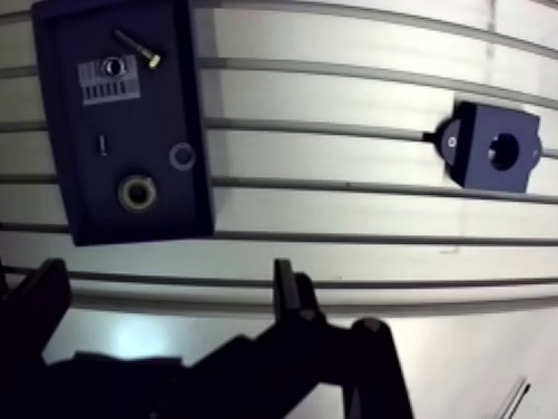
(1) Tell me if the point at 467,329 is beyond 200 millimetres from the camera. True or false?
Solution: true
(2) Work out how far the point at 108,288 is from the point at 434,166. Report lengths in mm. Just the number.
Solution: 330
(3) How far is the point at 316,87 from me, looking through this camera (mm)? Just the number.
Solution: 336
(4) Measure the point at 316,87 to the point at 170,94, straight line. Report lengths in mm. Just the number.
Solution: 117
